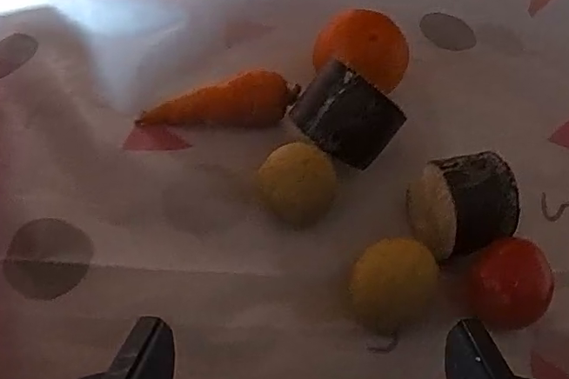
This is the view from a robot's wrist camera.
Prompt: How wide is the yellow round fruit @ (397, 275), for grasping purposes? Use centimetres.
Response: 2.5 centimetres

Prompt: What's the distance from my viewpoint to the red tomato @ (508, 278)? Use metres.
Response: 0.149 metres

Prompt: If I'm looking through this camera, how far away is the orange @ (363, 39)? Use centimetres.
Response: 20.4 centimetres

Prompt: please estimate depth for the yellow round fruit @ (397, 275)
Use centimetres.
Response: 14.9 centimetres

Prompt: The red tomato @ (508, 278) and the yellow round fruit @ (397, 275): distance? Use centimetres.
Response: 3.4 centimetres

